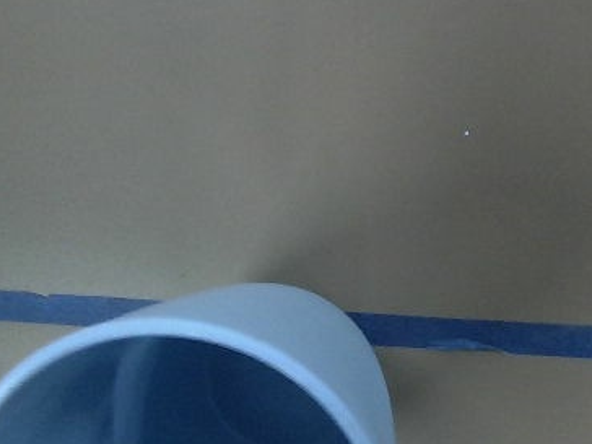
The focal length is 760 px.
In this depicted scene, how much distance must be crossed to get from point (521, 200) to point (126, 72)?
0.122 m

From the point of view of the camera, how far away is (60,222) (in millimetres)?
238

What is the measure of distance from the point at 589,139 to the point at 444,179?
0.140 ft

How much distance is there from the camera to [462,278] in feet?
0.714

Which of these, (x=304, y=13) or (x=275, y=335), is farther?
(x=304, y=13)

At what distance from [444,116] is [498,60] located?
0.071ft

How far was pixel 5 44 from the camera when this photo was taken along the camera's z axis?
0.237 metres

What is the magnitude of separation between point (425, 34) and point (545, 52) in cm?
3.4

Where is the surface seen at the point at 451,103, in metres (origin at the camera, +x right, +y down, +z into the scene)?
(0.045, -0.034, 0.215)

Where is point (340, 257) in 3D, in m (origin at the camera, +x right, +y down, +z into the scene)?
(0.013, 0.011, 0.223)

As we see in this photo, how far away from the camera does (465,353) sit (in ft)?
0.716

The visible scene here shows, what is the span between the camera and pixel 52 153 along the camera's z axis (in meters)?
0.237

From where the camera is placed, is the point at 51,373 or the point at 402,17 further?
the point at 402,17

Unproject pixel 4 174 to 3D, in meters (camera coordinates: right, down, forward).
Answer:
(-0.088, -0.014, 0.240)

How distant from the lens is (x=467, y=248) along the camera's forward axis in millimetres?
217

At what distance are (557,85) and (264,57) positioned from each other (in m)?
0.084

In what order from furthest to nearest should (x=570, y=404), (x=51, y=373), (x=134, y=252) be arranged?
(x=134, y=252) > (x=570, y=404) > (x=51, y=373)

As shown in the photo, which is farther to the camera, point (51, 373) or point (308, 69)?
point (308, 69)

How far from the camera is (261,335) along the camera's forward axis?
137 millimetres

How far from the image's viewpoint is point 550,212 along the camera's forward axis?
0.212 m

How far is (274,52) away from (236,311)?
3.65 inches

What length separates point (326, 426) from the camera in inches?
8.84

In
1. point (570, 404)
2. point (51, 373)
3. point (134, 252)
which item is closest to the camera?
point (51, 373)
